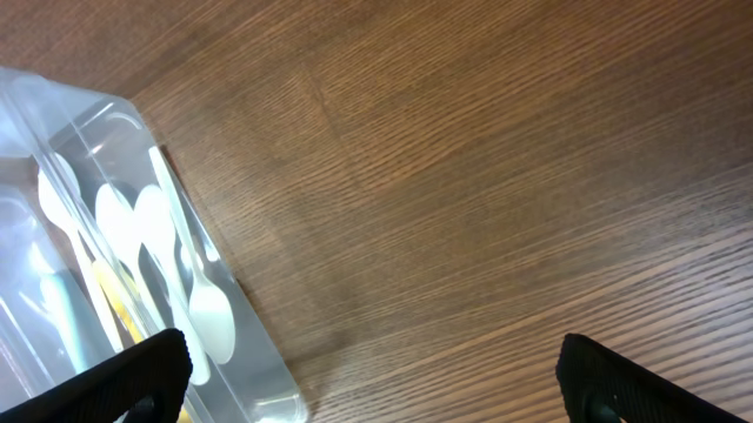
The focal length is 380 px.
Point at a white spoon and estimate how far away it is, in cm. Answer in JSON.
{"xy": [153, 209], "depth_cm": 29.0}
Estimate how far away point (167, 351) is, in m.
0.086
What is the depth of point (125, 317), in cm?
30.8
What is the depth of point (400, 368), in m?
0.273
